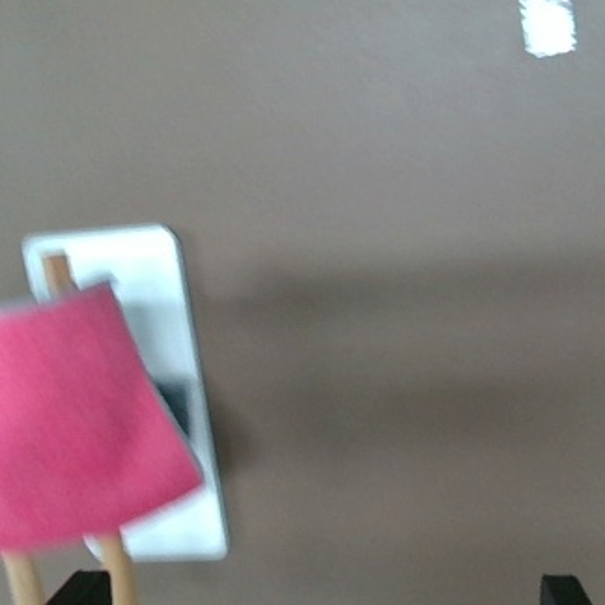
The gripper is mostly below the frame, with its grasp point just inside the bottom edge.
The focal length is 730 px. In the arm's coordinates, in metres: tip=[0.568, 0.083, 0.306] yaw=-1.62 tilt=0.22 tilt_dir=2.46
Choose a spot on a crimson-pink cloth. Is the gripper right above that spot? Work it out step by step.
Crimson-pink cloth: pixel (34, 421)
Where the gripper would land: (422, 281)
Error right in the image ≈ -0.191 m
Error up in the image ≈ -0.043 m
Image right, in the arm's axes = (cos(yaw), sin(yaw)) = (cos(-1.62), sin(-1.62)) = (-0.049, -0.999)
Image up, in the arm's axes = (-sin(yaw), cos(yaw)) = (0.999, -0.049)
Move = error right * image right + error up * image up = -0.191 * (-0.049, -0.999) + (-0.043) * (0.999, -0.049) = (-0.034, 0.193) m
New position = tip + move = (0.568, 0.083) + (-0.034, 0.193) = (0.534, 0.276) m
Distance to move = sqrt((-0.034)^2 + 0.193^2) = 0.196 m
Lined up (within 0.02 m)? 0.196 >= 0.02, so no
